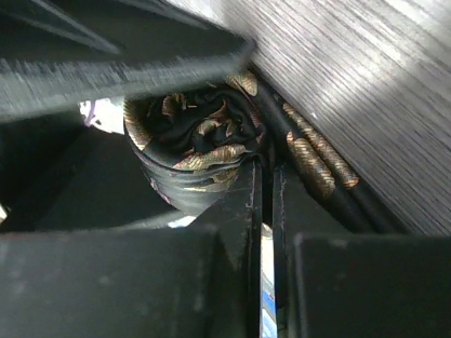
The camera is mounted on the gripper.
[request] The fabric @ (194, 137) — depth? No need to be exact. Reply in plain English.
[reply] The fabric @ (194, 137) sits about 14 centimeters away.
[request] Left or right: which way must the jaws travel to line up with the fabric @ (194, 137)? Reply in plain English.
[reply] I'm going with left.
